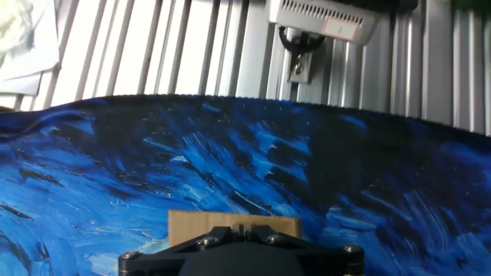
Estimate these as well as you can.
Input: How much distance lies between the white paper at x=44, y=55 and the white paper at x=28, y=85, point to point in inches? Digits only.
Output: 1.7
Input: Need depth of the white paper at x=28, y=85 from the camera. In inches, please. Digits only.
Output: 17.6
